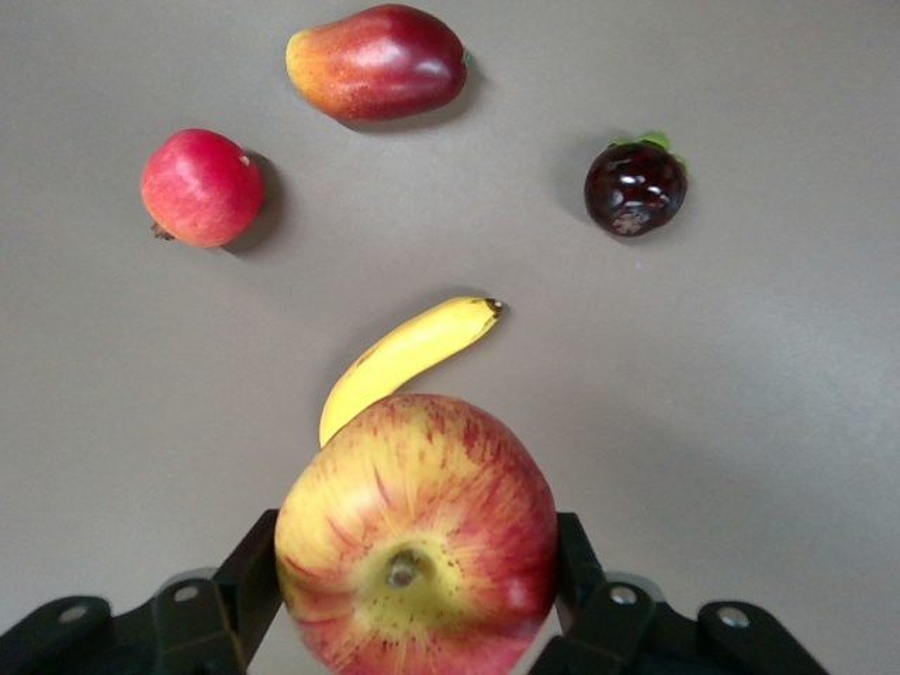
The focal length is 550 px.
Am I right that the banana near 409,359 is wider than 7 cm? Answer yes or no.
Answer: No.
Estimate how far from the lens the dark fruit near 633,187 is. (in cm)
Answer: Around 32.7 cm.
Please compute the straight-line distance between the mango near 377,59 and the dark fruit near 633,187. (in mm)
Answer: Looks like 176 mm.
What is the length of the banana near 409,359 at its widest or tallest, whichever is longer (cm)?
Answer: Probably 15.1 cm.
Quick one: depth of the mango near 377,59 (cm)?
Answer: I'd say 33.5 cm.
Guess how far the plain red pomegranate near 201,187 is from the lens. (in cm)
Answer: I'd estimate 35.6 cm.
